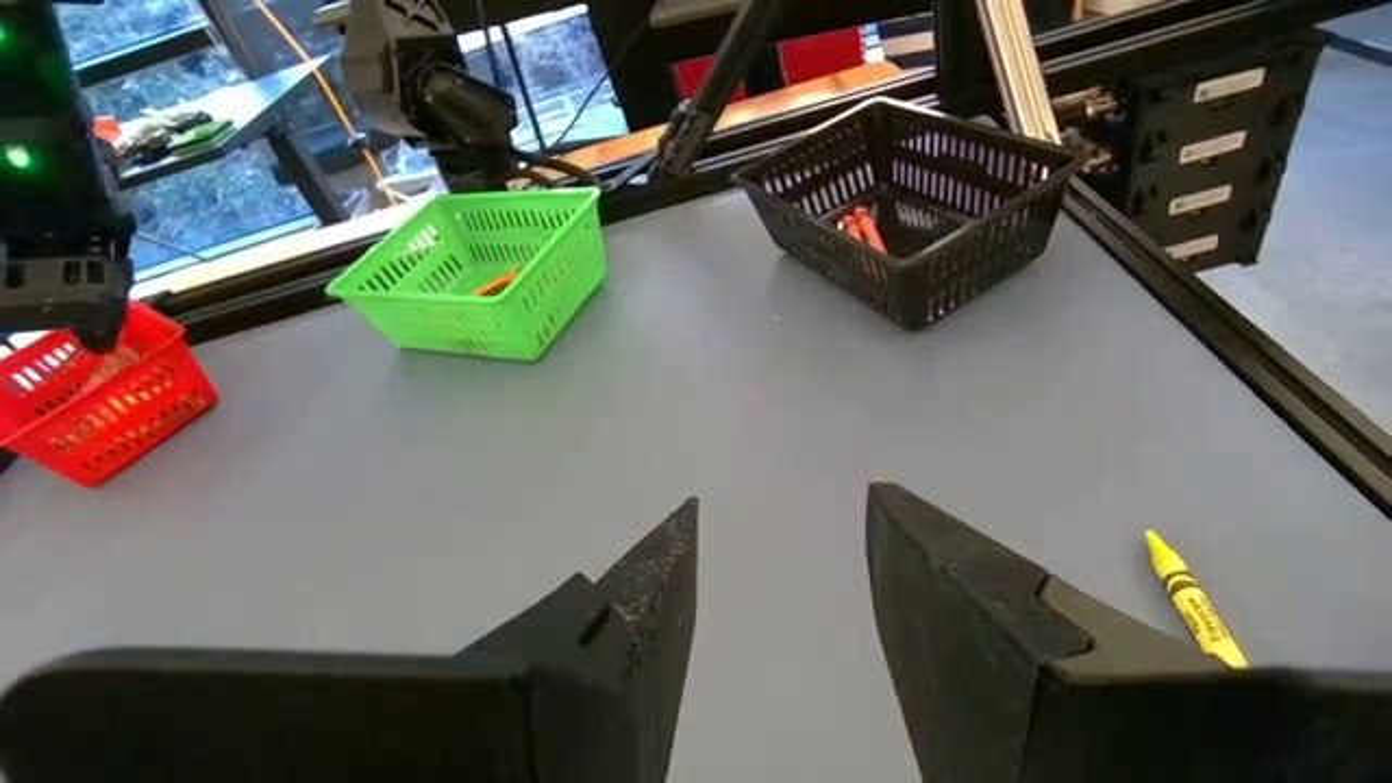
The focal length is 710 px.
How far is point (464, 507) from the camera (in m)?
0.339
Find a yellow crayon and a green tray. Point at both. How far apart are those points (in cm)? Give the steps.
Yellow crayon: pixel (1190, 607), depth ≈ 21.0 cm
Green tray: pixel (481, 235), depth ≈ 50.0 cm
Difference in the image plane ≈ 35.3 cm
Depth difference = 50.0 - 21.0 = 29.0 cm
Distance = √(difference in the image plane² + depth difference²) = √(35.3² + 29.0²) = 45.7 cm
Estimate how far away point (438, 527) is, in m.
0.333
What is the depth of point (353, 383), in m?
0.453
